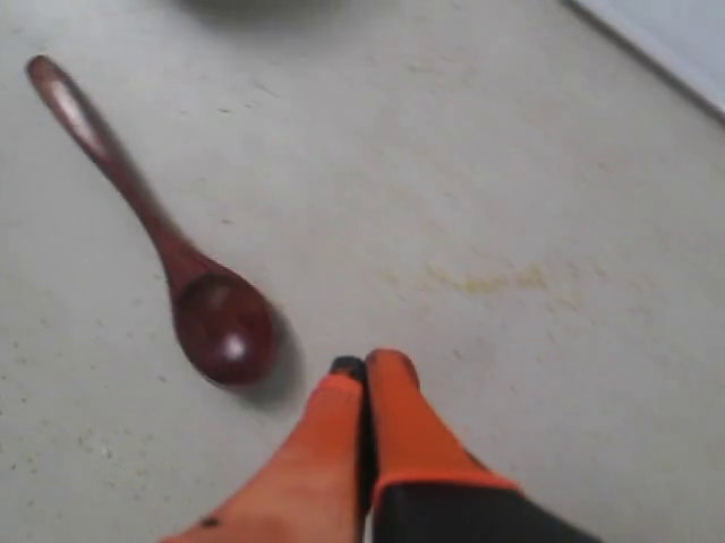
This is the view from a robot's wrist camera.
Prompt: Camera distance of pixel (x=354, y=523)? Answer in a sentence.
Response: In camera coordinates, pixel (x=354, y=523) has a depth of 64 mm.

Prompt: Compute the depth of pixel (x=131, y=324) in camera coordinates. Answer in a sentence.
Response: The distance from the camera to pixel (x=131, y=324) is 254 mm.

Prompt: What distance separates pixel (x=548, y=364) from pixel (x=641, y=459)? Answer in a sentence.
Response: Measured point to point, pixel (x=548, y=364) and pixel (x=641, y=459) are 52 mm apart.

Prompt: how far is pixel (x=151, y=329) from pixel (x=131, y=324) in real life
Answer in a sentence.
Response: The Euclidean distance from pixel (x=131, y=324) to pixel (x=151, y=329) measures 9 mm.

